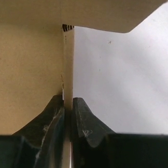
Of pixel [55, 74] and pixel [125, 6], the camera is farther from pixel [55, 74].
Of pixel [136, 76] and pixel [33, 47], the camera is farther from pixel [136, 76].
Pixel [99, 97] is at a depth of 17.3 centimetres.
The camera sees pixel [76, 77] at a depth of 16.5 centimetres.
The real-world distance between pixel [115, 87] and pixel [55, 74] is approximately 5.2 centimetres.
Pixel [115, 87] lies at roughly 17.1 centimetres from the camera.
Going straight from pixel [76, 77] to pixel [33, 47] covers 4.3 centimetres.
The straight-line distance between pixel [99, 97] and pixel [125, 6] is 8.9 centimetres.
